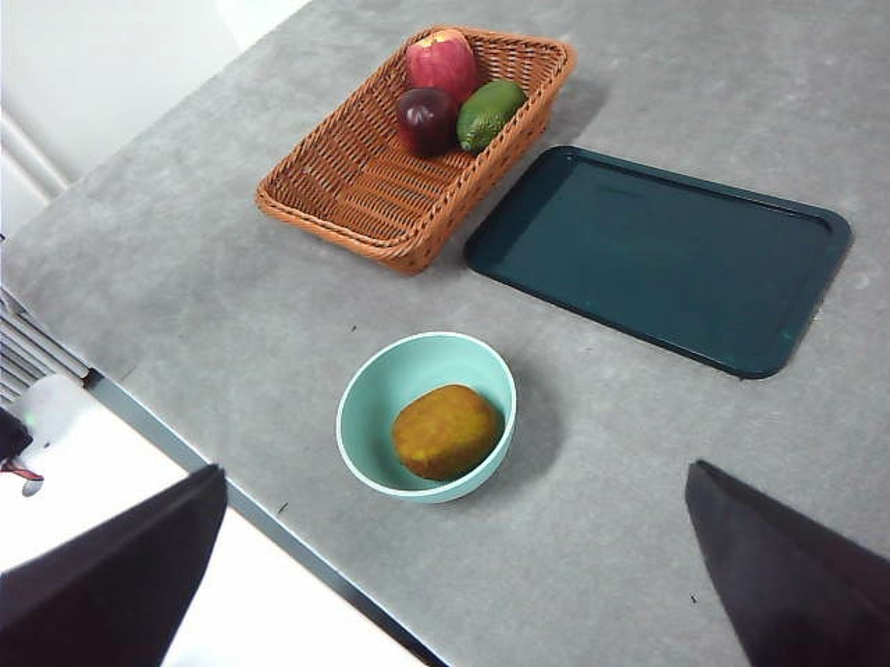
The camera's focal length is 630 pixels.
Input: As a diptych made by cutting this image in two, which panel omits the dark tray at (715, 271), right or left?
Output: left
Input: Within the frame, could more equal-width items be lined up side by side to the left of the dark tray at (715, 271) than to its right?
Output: yes
